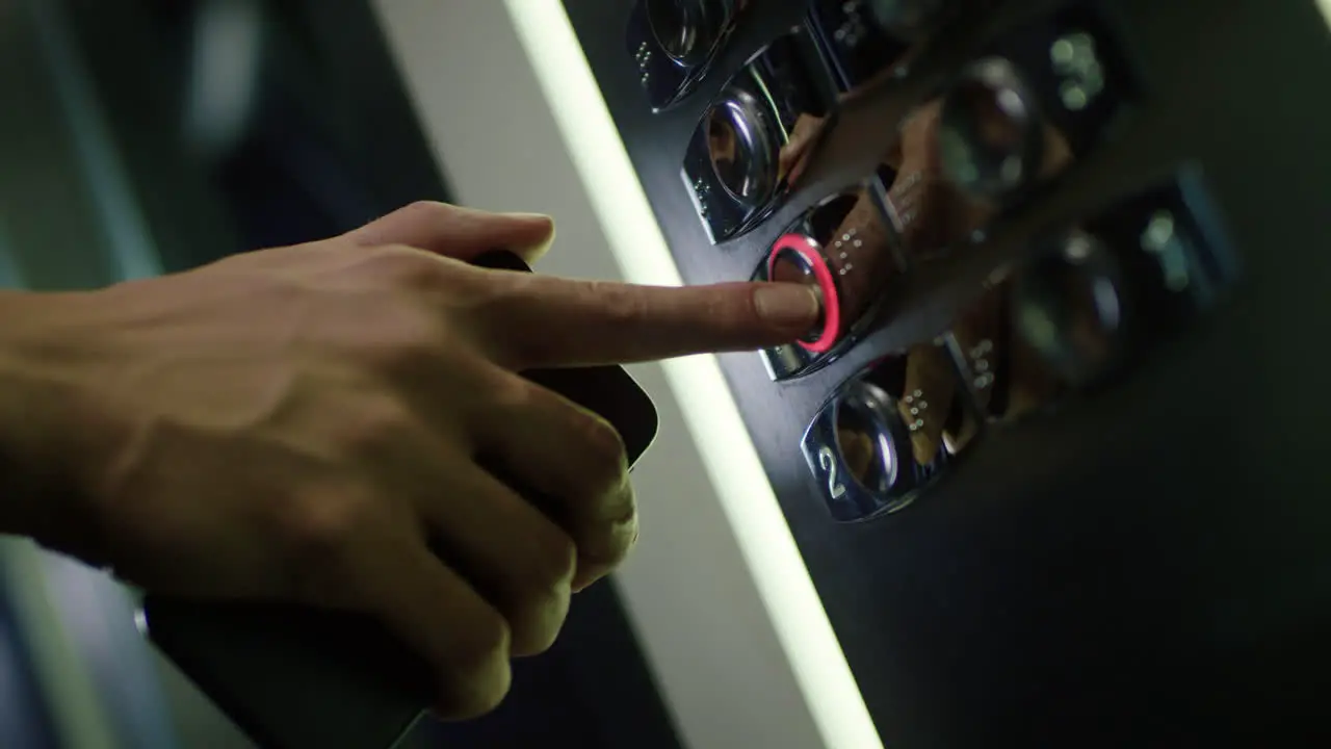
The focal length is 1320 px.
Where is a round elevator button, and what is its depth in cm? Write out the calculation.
Position in the image: (990, 131)
Edges: (988, 57), (993, 198)
Size in the image = √((993 - 988)² + (198 - 57)²) = 141 px
Real size ≈ 2.9 cm
Distance = focal length × real size / size in the image = 1320 × 2.9 / 141 = 27.1 cm
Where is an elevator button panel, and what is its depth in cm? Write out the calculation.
Position in the image: (1022, 344)
Edges: (818, 484), (1215, 216)
Size in the image = √((1215 - 818)² + (484 - 216)²) = 479 px
Real size ≈ 10.0 cm
Distance = focal length × real size / size in the image = 1320 × 10.0 / 479 = 27.6 cm
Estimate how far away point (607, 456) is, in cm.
33.1
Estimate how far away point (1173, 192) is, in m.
0.254
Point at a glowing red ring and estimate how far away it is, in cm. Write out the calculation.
Position in the image: (823, 287)
Edges: (792, 235), (835, 344)
Size in the image = √((835 - 792)² + (344 - 235)²) = 117 px
Real size ≈ 3.0 cm
Distance = focal length × real size / size in the image = 1320 × 3.0 / 117 = 33.8 cm
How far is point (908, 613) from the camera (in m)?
0.346
